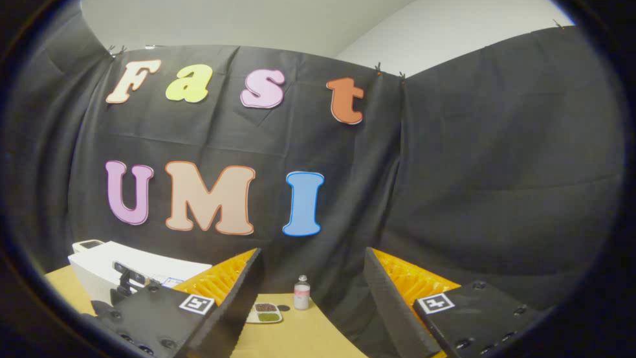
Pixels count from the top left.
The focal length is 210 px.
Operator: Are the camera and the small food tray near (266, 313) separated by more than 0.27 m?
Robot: yep
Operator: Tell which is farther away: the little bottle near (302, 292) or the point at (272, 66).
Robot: Looks like the point at (272, 66).
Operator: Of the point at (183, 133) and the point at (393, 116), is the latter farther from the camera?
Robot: yep
